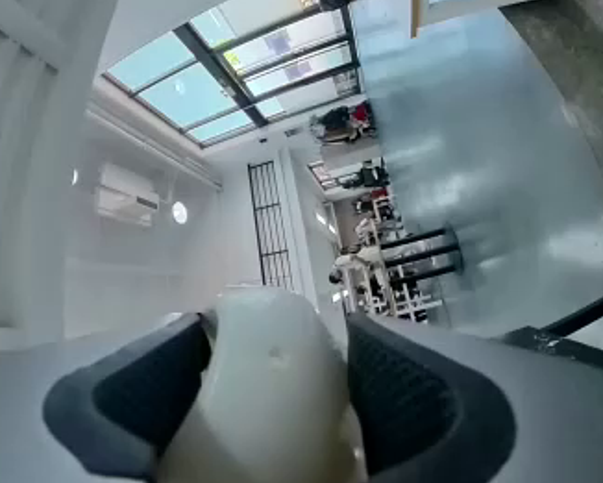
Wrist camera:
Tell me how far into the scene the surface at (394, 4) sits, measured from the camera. approximately 0.73 m
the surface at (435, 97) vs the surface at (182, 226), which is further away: the surface at (182, 226)
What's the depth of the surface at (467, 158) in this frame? approximately 1.87 m
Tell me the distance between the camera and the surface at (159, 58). approximately 3.87 m
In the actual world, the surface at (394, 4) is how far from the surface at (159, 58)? approximately 4.86 m
